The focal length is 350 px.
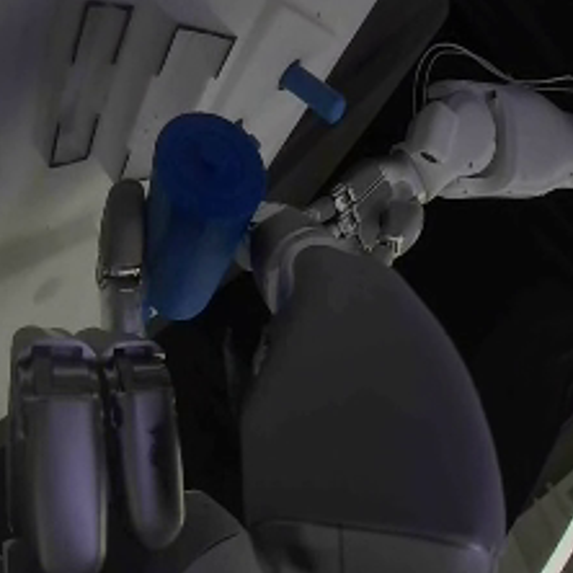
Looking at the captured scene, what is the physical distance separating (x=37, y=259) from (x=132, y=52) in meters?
0.09

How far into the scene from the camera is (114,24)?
8.8 centimetres

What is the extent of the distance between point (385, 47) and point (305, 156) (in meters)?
0.16

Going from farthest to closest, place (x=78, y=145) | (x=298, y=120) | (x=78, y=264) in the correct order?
(x=298, y=120) > (x=78, y=264) > (x=78, y=145)

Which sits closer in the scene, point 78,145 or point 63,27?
point 63,27

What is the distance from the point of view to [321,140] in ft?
1.60

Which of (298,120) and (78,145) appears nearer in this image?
(78,145)

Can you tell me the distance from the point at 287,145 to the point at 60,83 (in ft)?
1.04

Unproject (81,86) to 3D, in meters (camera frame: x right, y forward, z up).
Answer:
(-0.065, 0.094, 0.055)

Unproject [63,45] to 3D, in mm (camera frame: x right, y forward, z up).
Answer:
(-65, 82, 63)

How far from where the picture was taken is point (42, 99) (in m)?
0.09

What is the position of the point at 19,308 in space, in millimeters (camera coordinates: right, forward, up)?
(-138, 143, -9)

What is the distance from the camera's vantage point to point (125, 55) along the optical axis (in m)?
0.10

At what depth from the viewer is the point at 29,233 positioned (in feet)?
0.44

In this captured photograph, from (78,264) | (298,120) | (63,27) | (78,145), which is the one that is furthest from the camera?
(298,120)

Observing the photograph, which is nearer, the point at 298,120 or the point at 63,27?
the point at 63,27

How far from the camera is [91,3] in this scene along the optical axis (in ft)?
0.25

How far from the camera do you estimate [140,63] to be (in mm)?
107

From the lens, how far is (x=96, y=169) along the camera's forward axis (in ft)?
0.49

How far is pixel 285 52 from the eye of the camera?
8.02 inches

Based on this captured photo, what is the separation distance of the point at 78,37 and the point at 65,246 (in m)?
0.10

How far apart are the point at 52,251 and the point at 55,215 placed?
0.59 inches

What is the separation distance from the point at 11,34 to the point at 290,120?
26.3 cm
